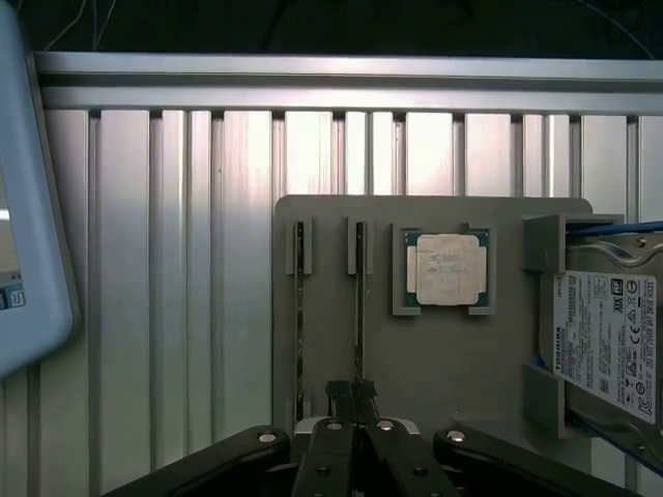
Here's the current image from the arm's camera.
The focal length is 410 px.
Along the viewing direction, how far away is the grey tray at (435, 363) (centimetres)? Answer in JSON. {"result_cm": 26.1}
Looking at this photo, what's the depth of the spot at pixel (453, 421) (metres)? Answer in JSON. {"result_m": 0.261}
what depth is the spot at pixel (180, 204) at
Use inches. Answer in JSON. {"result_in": 10.5}
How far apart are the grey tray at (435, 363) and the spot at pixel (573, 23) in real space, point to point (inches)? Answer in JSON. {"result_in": 50.2}
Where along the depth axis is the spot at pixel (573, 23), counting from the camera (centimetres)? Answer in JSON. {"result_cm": 112.4}
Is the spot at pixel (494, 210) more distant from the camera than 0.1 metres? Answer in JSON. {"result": true}
